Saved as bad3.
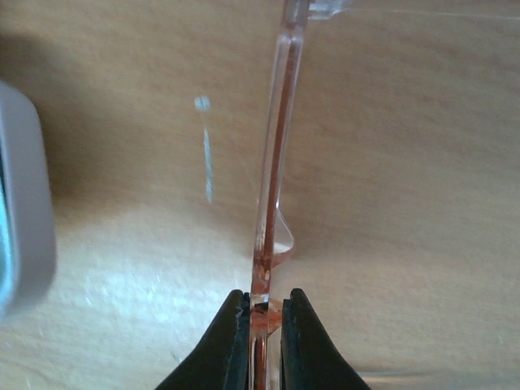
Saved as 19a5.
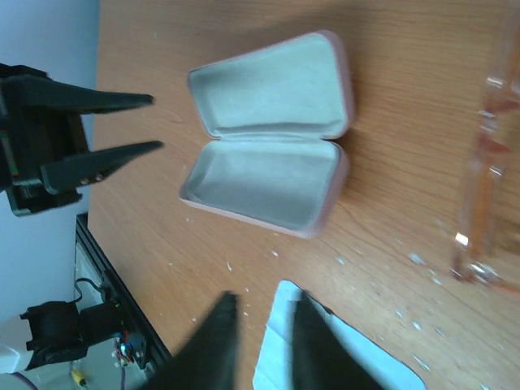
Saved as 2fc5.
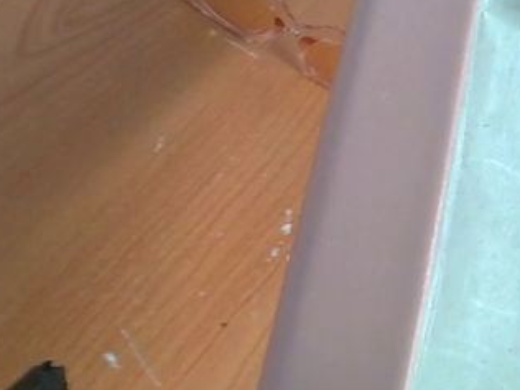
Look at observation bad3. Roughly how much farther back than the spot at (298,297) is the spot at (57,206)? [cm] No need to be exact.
2 centimeters.
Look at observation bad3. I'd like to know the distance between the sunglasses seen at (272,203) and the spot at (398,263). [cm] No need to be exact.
5 centimeters.
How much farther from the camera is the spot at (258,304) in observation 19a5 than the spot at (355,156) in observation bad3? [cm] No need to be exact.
21 centimeters.
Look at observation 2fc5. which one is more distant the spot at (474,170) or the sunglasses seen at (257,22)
The sunglasses seen at (257,22).
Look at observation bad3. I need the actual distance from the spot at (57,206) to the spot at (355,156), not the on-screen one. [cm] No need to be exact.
10 centimeters.
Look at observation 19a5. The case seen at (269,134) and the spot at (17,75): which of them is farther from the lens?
The case seen at (269,134).
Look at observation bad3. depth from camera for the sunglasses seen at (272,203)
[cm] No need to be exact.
11 centimeters.
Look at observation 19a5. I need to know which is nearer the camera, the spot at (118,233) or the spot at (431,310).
The spot at (431,310).
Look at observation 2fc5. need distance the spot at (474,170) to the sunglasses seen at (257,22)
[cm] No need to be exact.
25 centimeters.
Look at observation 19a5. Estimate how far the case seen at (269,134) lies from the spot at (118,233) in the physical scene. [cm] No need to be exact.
42 centimeters.
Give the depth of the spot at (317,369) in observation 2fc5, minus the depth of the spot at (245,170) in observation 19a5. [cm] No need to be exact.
-21 centimeters.
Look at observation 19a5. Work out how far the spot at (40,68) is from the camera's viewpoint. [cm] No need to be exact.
59 centimeters.
